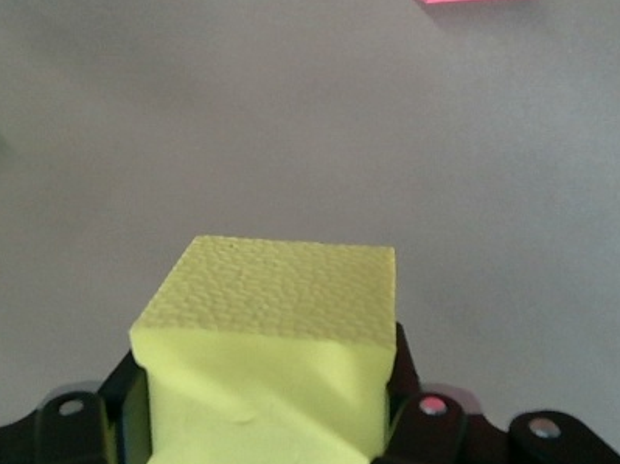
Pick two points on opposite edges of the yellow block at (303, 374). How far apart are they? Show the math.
Physical size ≈ 5.2 cm
Opposite edges: (149, 374), (389, 374)
Size in the image = 389 - 149 = 240 px
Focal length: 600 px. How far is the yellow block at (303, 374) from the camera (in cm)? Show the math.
Distance = focal length × physical size / size in the image = 600 × 5.2 / 240 = 13.0 cm
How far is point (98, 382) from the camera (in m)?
0.45
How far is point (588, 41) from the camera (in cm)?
36.6
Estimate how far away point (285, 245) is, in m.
0.17
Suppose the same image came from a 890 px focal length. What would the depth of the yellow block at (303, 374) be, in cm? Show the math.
Distance = focal length × physical size / size in the image = 890 × 5.2 / 240 = 19.3 cm
